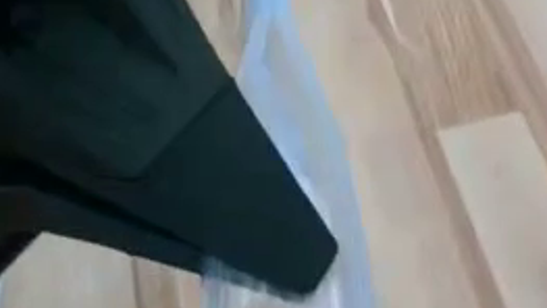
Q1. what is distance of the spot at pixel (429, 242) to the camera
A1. It's about 28.7 centimetres away.

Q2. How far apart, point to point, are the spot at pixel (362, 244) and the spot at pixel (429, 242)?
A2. About 2.9 centimetres.

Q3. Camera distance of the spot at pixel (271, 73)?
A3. It's 35.7 centimetres away.

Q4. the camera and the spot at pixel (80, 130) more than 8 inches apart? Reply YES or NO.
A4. NO.

